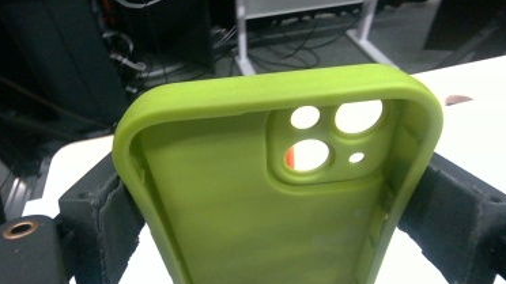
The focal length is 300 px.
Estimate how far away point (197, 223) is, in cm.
8.3
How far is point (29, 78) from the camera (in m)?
1.085
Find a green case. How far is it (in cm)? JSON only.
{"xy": [270, 231], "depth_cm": 8.9}
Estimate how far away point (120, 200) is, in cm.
7.0
